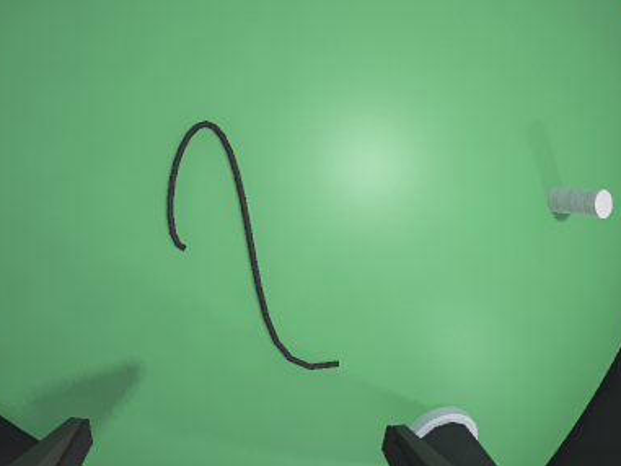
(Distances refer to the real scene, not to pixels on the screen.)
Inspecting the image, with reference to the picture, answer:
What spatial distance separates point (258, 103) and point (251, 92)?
1.2 centimetres

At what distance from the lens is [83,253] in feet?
1.174

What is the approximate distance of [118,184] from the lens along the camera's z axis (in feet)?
1.165

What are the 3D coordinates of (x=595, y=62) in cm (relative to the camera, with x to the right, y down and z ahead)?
(35.8, -20.4, 40.2)

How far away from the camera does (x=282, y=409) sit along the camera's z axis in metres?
0.400

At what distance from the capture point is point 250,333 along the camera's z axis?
386 mm

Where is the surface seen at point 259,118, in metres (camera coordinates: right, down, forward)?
(-0.044, -0.104, 0.364)

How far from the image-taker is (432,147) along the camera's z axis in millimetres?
387

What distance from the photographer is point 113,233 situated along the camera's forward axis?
359 millimetres

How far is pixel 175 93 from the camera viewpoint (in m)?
0.352

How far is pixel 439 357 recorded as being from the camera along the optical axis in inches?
16.29

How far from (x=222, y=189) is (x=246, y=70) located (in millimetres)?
113

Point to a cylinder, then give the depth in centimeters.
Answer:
(581, 201), 35.3 centimeters
